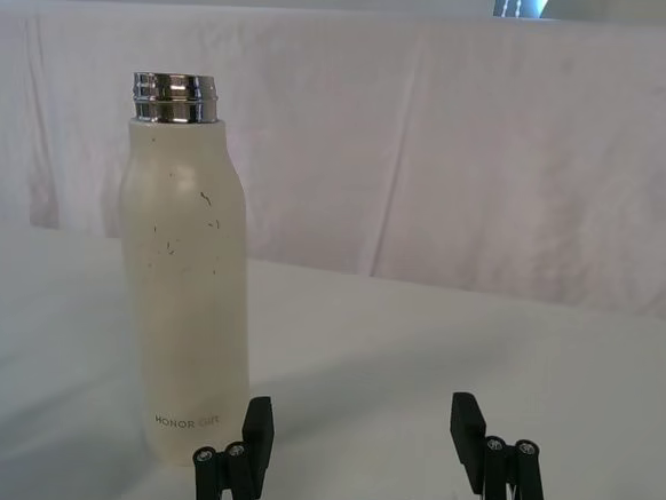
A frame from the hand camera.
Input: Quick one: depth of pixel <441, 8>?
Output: It's roughly 68.5 centimeters from the lens.
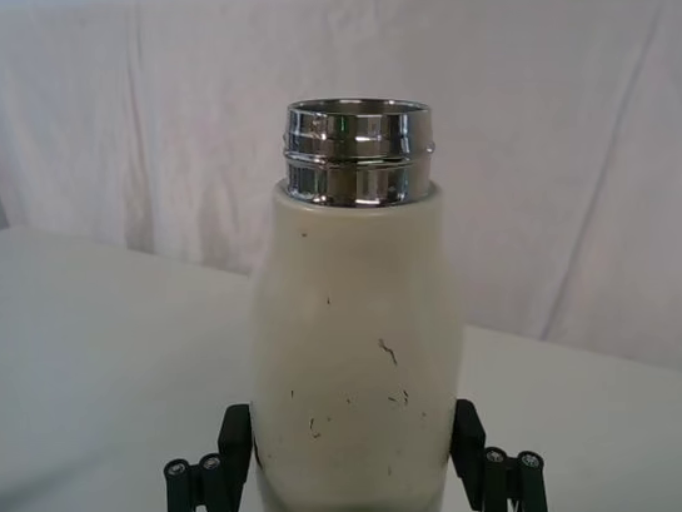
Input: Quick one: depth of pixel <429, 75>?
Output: It's roughly 45.8 centimeters from the lens.
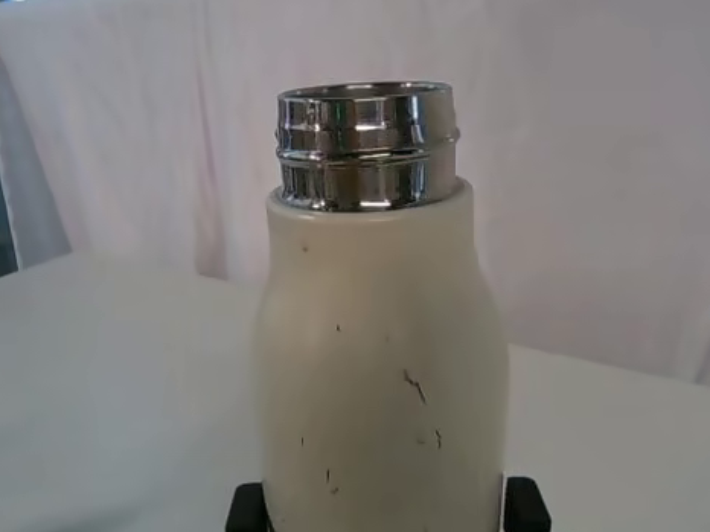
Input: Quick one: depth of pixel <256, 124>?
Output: It's roughly 63.9 centimeters from the lens.
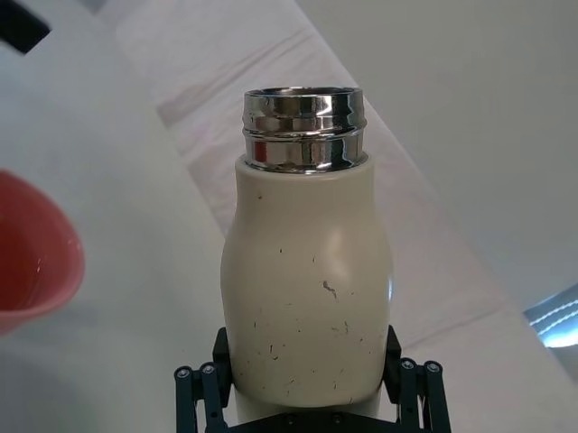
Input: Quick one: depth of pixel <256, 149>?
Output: It's roughly 11.6 centimeters from the lens.
